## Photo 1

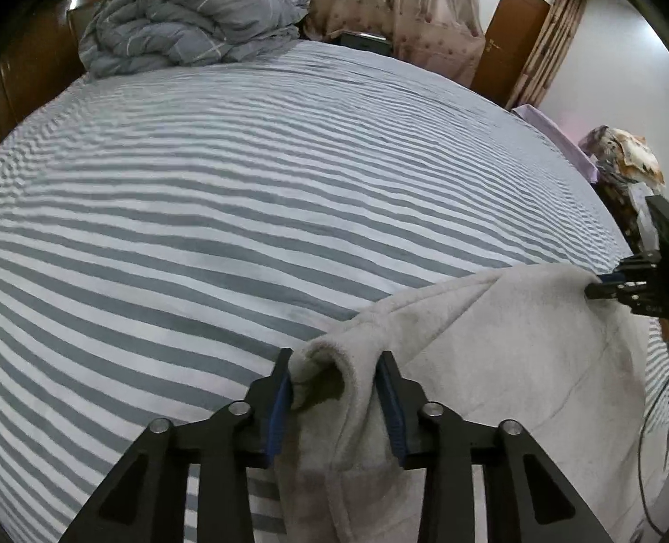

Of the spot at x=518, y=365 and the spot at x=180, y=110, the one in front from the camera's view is the spot at x=518, y=365.
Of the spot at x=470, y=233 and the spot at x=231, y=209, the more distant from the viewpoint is the spot at x=470, y=233.
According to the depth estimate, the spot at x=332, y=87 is 15.0 in from the camera.
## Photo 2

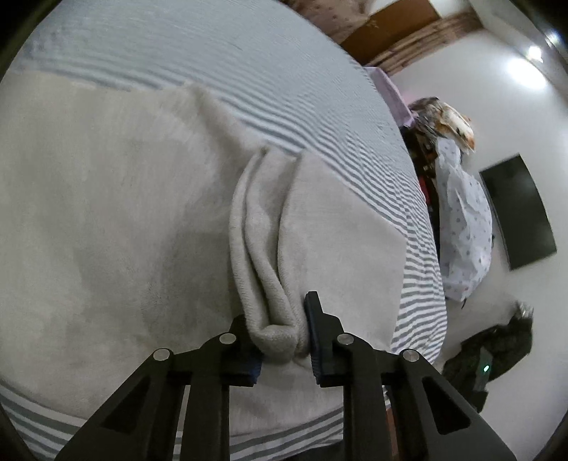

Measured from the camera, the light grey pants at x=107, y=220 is 3.9 in away.
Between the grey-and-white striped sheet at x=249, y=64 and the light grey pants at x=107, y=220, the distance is 11.2 in.
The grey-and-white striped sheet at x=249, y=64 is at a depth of 9.3 in.
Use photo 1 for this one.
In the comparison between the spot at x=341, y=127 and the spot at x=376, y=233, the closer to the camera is the spot at x=376, y=233.
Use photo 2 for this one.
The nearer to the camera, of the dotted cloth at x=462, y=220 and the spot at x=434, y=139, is the dotted cloth at x=462, y=220.
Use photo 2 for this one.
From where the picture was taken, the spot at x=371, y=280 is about 8.2 in away.
